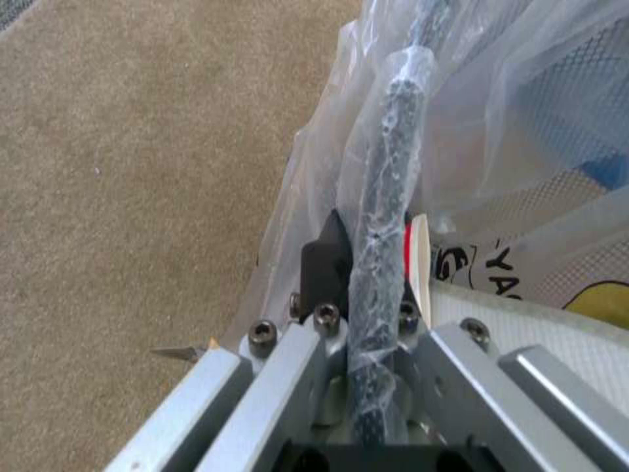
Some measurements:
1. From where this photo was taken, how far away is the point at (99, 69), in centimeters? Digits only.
38.6
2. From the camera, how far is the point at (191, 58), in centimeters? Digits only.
43.5
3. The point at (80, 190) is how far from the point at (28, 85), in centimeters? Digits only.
10.9
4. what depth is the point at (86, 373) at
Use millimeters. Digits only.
312
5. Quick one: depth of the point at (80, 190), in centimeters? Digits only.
34.6
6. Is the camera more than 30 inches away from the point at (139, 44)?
No.
